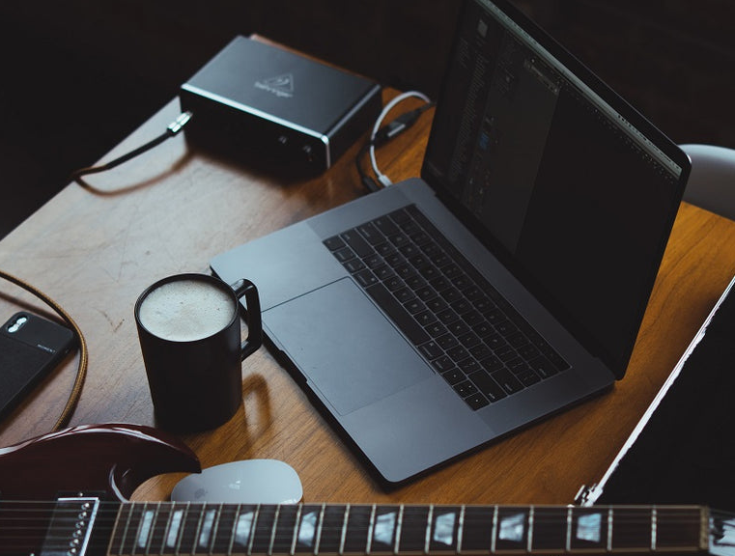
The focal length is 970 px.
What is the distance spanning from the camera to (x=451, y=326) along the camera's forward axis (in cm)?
108

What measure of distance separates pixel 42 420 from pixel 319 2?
156 cm

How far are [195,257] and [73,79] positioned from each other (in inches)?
67.1

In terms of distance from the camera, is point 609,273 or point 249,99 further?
point 249,99

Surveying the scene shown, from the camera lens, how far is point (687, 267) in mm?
1201

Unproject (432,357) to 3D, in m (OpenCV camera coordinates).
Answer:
(0.07, 0.09, 1.05)

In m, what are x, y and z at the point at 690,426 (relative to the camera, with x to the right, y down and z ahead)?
(0.31, 0.14, 0.93)

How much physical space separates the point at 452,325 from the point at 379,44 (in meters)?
1.37

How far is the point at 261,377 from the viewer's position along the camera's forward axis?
106 cm

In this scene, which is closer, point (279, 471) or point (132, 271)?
point (279, 471)

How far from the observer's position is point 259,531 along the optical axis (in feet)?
2.67

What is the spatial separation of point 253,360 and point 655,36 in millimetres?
1260

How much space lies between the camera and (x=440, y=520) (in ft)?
2.62

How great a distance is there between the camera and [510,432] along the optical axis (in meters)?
1.00

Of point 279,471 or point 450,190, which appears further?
point 450,190

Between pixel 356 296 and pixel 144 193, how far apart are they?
35cm

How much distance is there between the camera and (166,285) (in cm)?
96

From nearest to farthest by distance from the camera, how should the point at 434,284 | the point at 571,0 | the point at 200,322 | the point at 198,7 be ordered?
1. the point at 200,322
2. the point at 434,284
3. the point at 571,0
4. the point at 198,7

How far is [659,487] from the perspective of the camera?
0.87 metres

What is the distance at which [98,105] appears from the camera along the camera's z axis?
263cm

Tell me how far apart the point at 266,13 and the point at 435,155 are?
4.43 feet

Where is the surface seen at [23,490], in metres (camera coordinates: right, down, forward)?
(-0.31, 0.19, 0.87)

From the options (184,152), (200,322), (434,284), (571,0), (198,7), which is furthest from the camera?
(198,7)
